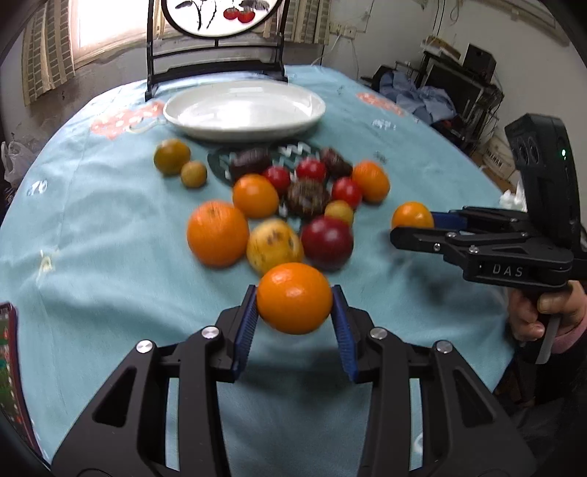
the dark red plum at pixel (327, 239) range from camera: 15.1 cm
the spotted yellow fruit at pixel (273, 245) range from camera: 14.0 cm
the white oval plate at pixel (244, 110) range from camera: 33.3 cm
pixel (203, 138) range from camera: 24.4 cm
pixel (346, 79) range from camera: 60.6 cm
